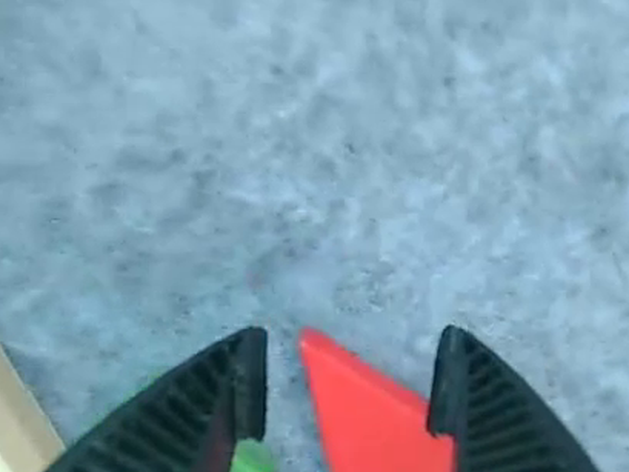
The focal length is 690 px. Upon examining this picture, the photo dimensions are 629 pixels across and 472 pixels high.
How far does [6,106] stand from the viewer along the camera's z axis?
14.8cm

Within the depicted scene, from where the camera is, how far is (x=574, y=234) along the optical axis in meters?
0.14

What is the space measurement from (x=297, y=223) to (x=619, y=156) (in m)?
0.07

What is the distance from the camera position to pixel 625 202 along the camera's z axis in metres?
0.14

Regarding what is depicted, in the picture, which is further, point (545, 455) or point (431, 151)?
point (431, 151)

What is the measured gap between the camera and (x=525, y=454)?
0.312ft

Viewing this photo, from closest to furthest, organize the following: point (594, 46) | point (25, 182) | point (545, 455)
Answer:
point (545, 455), point (594, 46), point (25, 182)

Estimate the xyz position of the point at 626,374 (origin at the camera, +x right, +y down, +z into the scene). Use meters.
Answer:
(0.068, 0.030, 0.151)

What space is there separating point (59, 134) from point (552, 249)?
107mm

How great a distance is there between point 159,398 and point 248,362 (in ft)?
0.06

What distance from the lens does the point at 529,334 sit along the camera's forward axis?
15.1 centimetres

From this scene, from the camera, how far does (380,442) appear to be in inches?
6.03

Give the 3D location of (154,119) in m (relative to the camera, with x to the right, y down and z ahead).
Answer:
(-0.034, -0.025, 0.145)

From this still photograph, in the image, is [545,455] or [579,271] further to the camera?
[579,271]

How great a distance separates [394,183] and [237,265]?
0.04m

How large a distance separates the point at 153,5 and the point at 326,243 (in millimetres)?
60

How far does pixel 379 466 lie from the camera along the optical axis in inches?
6.11

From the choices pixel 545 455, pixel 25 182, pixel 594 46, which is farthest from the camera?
pixel 25 182

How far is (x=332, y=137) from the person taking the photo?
142 millimetres

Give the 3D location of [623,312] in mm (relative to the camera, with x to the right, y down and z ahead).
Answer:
(65, 16, 147)

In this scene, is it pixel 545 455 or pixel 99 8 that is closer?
pixel 545 455

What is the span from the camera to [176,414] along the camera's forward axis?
10.2 cm
